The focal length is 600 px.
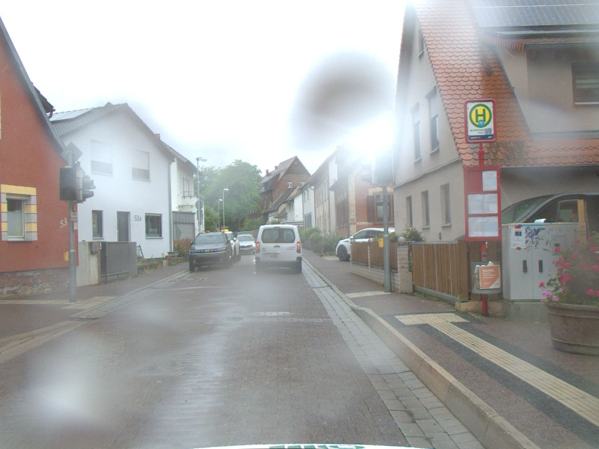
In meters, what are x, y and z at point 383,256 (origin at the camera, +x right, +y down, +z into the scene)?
(2.16, 0.79, 15.51)

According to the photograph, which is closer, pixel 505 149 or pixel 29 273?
pixel 505 149

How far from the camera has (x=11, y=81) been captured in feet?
52.0

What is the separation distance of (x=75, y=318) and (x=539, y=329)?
8476 millimetres

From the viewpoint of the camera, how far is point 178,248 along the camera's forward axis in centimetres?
3449

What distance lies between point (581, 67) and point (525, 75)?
119 centimetres

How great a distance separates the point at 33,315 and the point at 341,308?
622cm

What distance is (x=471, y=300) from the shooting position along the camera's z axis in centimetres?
939

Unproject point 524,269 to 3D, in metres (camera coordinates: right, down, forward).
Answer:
(3.30, 0.63, 8.96)

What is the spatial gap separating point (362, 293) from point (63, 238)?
911cm

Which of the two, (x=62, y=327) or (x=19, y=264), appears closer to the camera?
(x=62, y=327)

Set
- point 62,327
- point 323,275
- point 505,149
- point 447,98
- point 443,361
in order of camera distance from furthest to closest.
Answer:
1. point 323,275
2. point 447,98
3. point 505,149
4. point 62,327
5. point 443,361

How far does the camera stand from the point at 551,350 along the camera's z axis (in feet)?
20.2

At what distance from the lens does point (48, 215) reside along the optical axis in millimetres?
16861

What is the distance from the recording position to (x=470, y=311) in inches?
363

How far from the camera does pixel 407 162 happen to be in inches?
792

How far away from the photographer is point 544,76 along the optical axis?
13.8 m

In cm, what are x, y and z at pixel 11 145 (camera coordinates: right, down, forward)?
(-759, -198, 1576)

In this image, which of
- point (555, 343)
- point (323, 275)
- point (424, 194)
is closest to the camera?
point (555, 343)

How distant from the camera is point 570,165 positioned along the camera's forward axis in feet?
43.0

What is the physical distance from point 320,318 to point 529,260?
3.65 m

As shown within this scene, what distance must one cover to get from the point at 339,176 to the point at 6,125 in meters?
30.5

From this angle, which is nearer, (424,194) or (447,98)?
(447,98)
